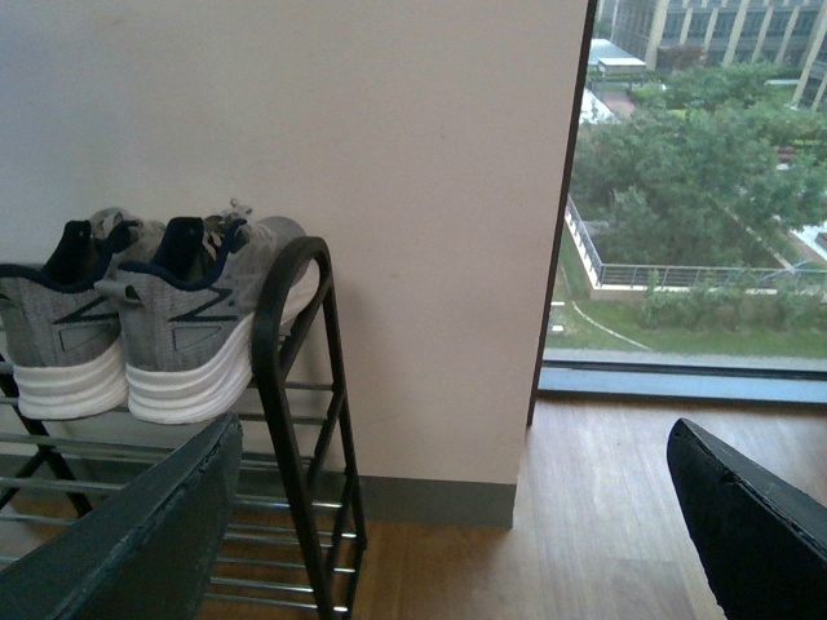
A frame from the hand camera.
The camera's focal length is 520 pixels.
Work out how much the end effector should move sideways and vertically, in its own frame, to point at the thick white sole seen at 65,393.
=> 260 mm to the left / 163 mm down
